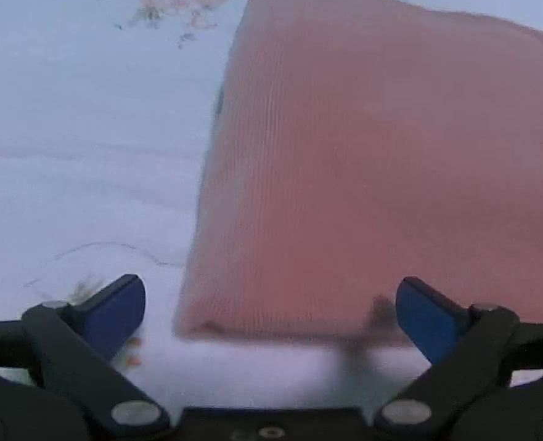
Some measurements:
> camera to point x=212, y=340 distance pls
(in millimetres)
Looks like 196 millimetres.
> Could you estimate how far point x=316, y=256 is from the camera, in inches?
It's about 7.0 inches away.
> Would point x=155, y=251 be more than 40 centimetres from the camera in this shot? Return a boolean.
false
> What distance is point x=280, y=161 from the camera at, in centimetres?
20.3 centimetres or so.
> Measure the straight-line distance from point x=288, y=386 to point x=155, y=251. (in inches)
The distance is about 3.7 inches.
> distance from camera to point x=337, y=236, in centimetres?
About 18.4 centimetres from the camera.
